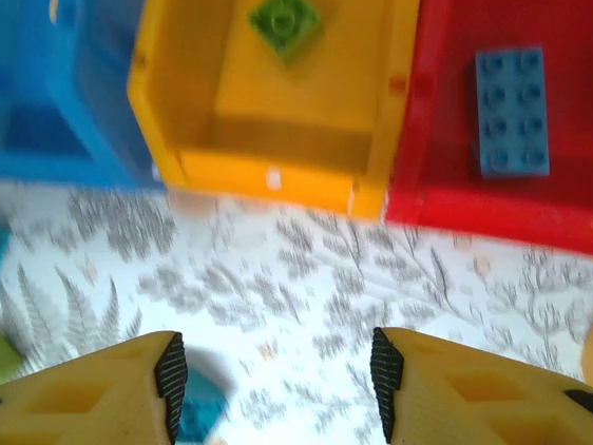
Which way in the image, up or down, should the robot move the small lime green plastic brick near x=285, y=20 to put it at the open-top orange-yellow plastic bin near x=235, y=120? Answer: down
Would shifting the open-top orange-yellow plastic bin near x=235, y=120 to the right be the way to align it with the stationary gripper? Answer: Yep.
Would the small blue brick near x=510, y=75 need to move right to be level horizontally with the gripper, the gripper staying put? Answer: Nope.
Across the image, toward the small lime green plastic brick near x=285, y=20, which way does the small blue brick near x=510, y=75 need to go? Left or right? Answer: left
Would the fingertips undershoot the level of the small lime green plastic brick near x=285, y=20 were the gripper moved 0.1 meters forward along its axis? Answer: Yep.
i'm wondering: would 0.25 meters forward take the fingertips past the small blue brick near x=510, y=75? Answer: Yep.
